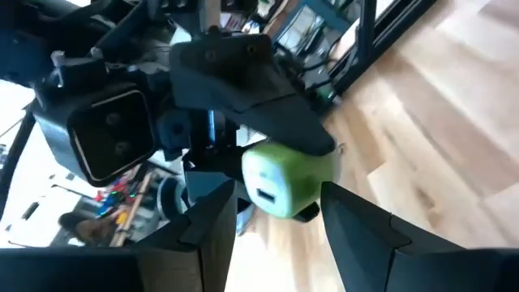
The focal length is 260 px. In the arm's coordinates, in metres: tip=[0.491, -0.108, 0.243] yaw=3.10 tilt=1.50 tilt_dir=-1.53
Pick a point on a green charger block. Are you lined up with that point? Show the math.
Green charger block: at (284, 180)
Spot straight below the gripper: (285, 193)
Gap right in the picture ≈ 0.005 m
Gap up in the picture ≈ -0.001 m
Picture right, in the arm's axes = (cos(yaw), sin(yaw)) = (cos(3.10), sin(3.10)) = (-0.999, 0.042)
Picture up, in the arm's axes = (-sin(yaw), cos(yaw)) = (-0.042, -0.999)
Move = gap right × picture right + gap up × picture up = 0.005 × (-0.999, 0.042) + (-0.001) × (-0.042, -0.999) = (-0.005, 0.001) m
Target = tip + move = (0.491, -0.108) + (-0.005, 0.001) = (0.486, -0.107) m
Distance to move = √((-0.005)² + 0.001²) = 0.005 m
Lined up (within 0.02 m)? 0.005 < 0.02, so yes
